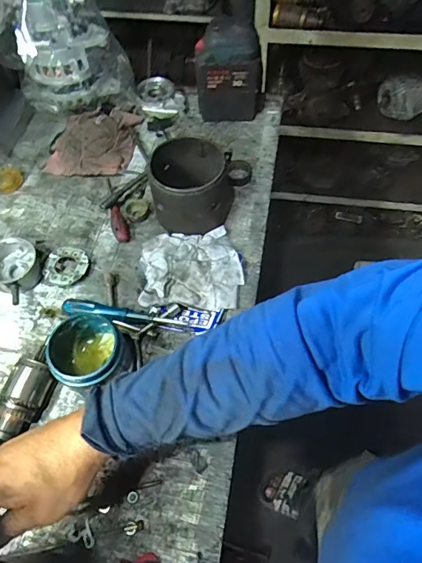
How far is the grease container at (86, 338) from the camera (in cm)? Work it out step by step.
Opposite edges: (44, 354), (134, 354)
Actual size ≈ 11.7 cm
Apparent size = 134 - 44 = 90 px
Focal length ≈ 420 px
Distance = focal length * actual size / apparent size = 420 * 11.7 / 90 = 54.6 cm
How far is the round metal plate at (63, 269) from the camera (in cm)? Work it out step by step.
Opposite edges: (43, 267), (89, 267)
Actual size ≈ 7.4 cm
Apparent size = 89 - 43 = 46 px
Distance = focal length * actual size / apparent size = 420 * 7.4 / 46 = 67.6 cm
